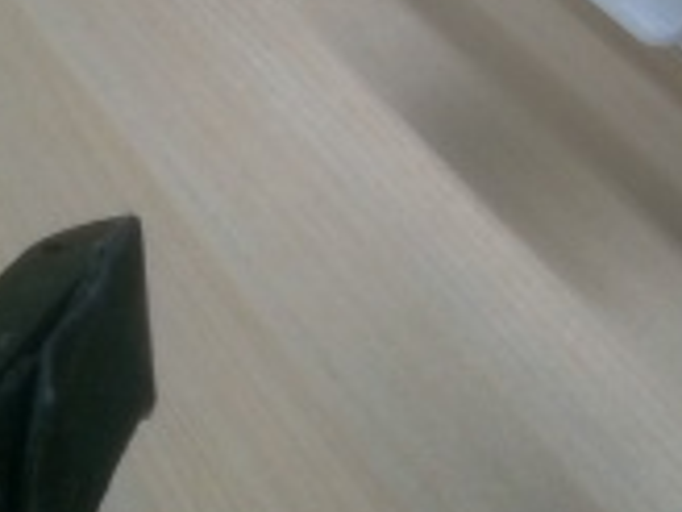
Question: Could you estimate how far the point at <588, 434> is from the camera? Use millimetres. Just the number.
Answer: 161

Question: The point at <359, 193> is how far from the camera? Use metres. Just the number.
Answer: 0.184

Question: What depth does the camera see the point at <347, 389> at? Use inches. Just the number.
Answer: 6.6

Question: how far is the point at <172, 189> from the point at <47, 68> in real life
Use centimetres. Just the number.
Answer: 4.5

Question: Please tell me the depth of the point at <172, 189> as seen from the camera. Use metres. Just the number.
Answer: 0.188

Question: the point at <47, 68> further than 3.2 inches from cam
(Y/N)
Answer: Y

